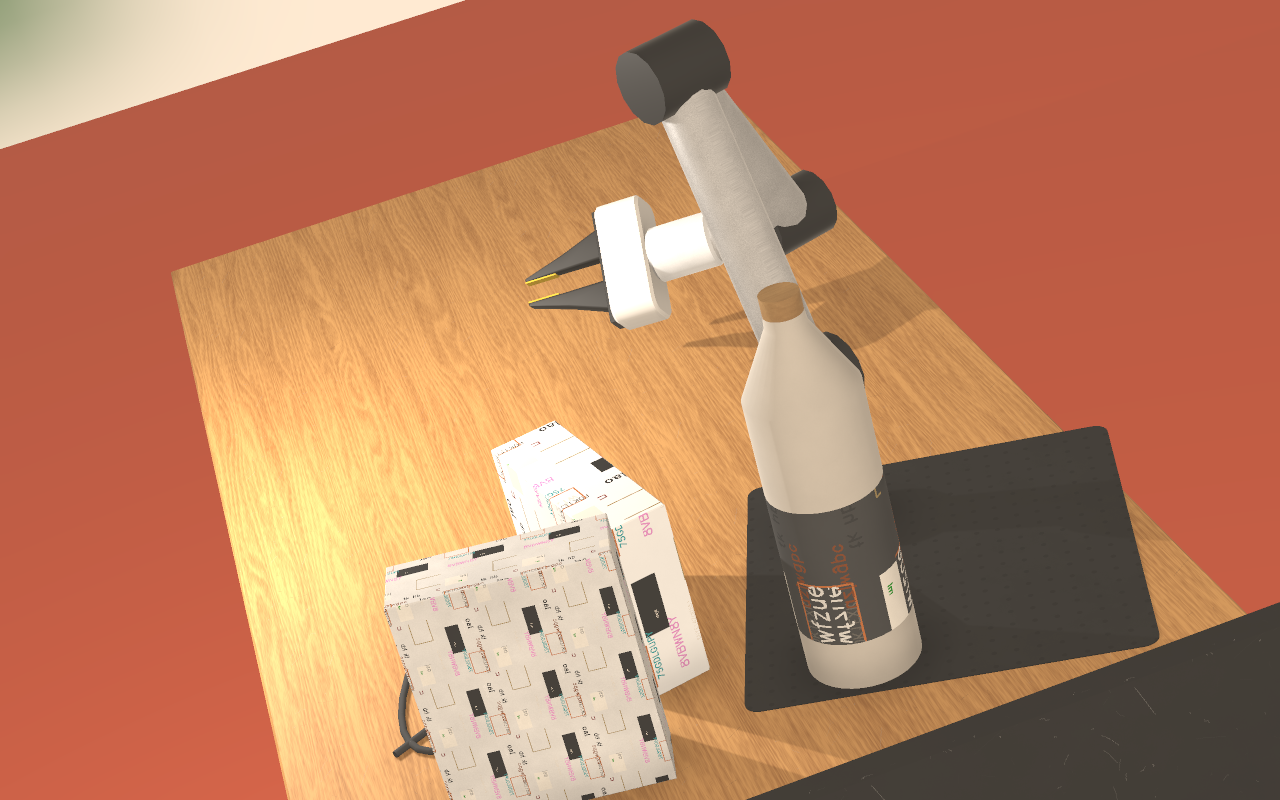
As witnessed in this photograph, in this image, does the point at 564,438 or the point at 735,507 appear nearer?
the point at 564,438

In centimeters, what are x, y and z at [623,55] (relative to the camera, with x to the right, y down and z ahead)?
(-1.3, -26.6, 182.6)

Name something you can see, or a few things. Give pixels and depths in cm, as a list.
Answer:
- box (531, 667): 165.6 cm

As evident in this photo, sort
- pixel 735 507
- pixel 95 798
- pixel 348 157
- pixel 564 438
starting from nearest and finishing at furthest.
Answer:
pixel 564 438, pixel 735 507, pixel 95 798, pixel 348 157

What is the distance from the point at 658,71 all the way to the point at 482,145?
3.470 meters

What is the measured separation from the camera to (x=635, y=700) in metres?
1.675

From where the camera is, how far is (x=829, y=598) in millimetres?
1714

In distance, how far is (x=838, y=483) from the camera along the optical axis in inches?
65.71

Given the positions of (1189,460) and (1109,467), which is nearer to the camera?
(1109,467)

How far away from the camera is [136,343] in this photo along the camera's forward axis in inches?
186.36

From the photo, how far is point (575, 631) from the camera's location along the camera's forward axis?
5.398 ft

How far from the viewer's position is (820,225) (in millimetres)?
2139

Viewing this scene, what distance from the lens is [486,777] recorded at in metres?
1.696

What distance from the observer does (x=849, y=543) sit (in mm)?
1691

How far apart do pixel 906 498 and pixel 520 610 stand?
0.455 metres

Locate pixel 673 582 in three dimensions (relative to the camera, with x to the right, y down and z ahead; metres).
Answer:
(0.025, 0.137, 1.776)

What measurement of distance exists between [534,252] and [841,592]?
0.981m

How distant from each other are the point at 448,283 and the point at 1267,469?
135.6cm
